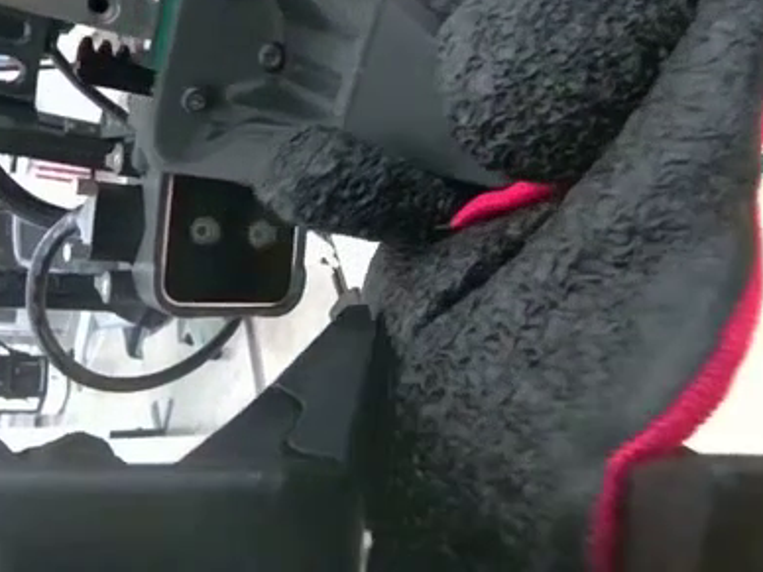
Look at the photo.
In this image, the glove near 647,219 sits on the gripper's right.
